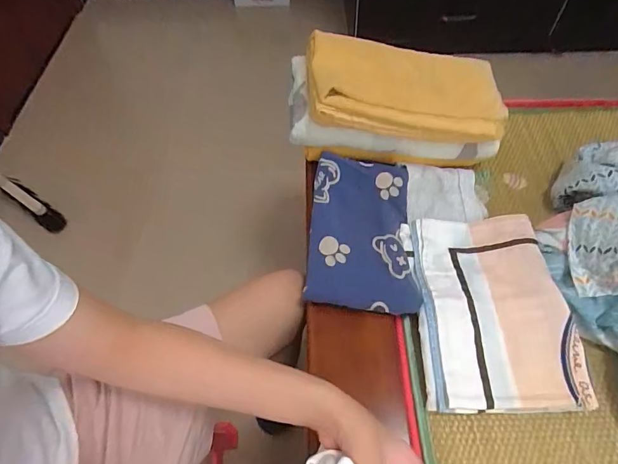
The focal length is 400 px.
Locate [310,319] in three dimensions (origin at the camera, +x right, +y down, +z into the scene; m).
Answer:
(0.002, 0.123, 0.562)

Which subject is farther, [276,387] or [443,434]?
[443,434]

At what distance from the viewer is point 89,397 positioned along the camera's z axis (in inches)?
16.29

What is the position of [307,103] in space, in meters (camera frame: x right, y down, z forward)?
(-0.002, -0.199, 0.619)

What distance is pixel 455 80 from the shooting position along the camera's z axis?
586 mm

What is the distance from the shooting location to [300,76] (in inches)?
24.50

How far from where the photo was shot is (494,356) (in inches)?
20.23

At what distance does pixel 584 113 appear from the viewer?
0.84 meters

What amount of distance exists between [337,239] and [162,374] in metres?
0.30

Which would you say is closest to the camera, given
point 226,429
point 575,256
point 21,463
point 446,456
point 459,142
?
point 21,463

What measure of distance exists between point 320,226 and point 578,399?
1.278ft

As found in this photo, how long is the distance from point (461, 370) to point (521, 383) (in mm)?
72

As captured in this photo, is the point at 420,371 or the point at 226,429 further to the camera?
the point at 226,429

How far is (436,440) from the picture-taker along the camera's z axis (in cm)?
48.7

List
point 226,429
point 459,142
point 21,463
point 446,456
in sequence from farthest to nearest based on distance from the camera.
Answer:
point 226,429 > point 459,142 > point 446,456 > point 21,463

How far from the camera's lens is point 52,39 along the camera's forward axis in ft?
5.13

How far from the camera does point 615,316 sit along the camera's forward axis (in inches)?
20.57

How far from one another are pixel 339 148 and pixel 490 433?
1.498ft

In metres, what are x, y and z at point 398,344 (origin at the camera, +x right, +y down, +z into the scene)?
(0.119, 0.149, 0.527)

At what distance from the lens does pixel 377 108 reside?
0.58 meters

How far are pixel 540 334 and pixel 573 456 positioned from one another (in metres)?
0.14

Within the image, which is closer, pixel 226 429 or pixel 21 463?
pixel 21 463

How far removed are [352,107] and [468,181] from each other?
0.26m
